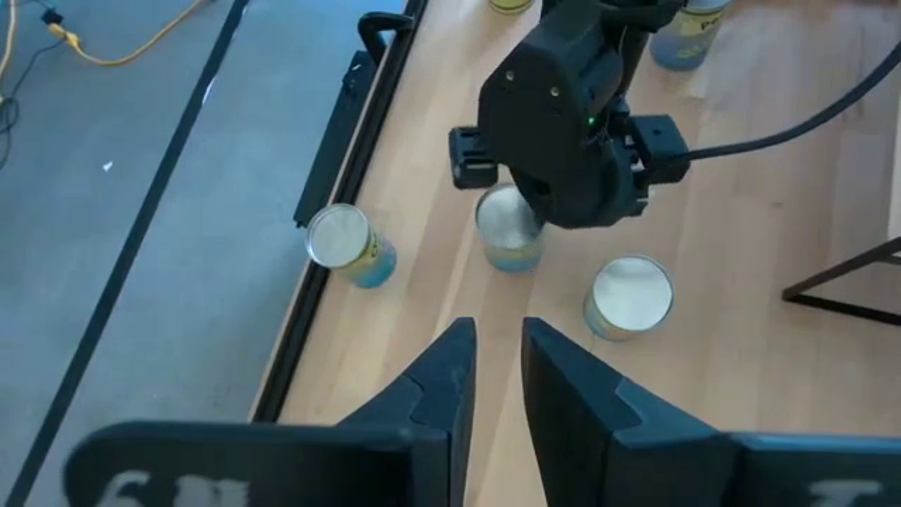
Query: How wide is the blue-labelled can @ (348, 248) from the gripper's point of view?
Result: 5.7 centimetres
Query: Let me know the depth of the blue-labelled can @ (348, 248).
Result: 45.5 centimetres
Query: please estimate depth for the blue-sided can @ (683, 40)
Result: 50.6 centimetres
